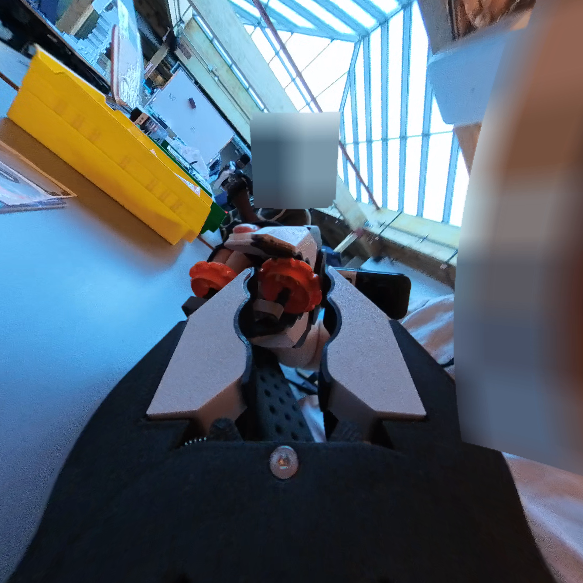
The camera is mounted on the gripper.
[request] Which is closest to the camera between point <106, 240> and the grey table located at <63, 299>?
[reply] Closer: the grey table located at <63, 299>
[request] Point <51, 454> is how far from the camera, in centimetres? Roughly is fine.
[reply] 11 centimetres from the camera.
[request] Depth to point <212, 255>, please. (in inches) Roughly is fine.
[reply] Looks like 9 inches.
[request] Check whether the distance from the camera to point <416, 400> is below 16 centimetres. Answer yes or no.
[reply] Yes
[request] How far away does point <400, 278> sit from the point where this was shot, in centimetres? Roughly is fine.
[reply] 22 centimetres.
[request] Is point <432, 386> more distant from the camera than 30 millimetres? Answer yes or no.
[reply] Yes
